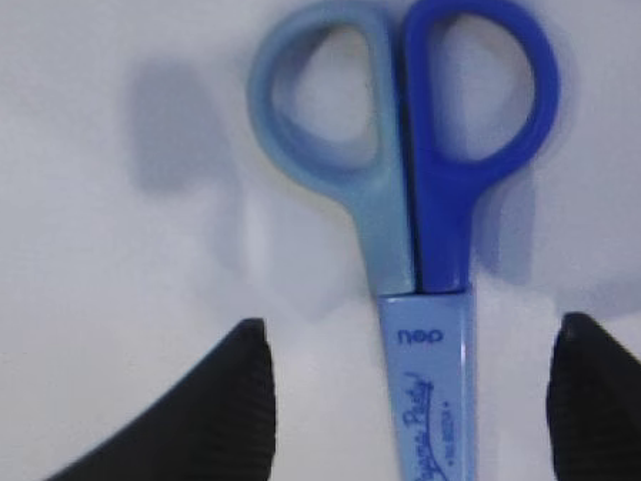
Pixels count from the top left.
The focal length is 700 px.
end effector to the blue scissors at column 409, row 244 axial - 0.013 m.
